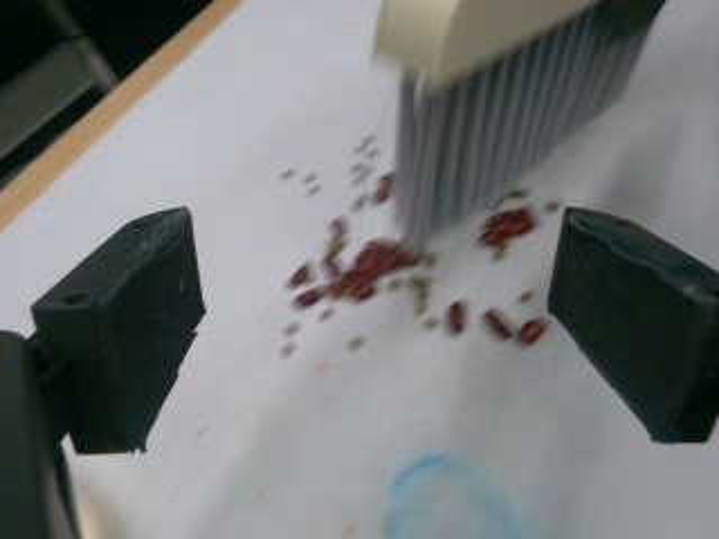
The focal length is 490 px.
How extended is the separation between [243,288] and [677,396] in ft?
0.762

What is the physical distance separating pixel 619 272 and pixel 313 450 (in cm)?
16.0

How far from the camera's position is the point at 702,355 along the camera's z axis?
71 millimetres

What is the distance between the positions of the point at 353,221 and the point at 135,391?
22.0 cm

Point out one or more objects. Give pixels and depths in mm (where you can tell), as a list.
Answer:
- brush bristles (502,124)
- beans (369,263): 262 mm

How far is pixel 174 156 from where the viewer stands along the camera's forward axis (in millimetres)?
383

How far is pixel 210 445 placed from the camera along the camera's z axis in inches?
8.70

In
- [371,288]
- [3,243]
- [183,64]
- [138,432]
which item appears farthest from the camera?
[183,64]

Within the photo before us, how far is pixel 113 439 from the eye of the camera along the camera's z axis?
7.4cm

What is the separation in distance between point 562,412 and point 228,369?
155 millimetres

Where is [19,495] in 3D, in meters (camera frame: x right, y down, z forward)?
(-0.033, 0.022, 0.047)

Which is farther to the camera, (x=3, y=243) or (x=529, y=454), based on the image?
(x=3, y=243)

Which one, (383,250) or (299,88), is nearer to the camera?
(383,250)

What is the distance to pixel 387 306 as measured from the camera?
24.5 cm

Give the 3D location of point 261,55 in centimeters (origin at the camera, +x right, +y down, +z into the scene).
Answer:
(-9.3, -20.3, 45.8)

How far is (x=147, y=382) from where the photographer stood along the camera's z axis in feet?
0.262

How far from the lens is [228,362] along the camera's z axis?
24.7 centimetres

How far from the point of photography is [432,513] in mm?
183
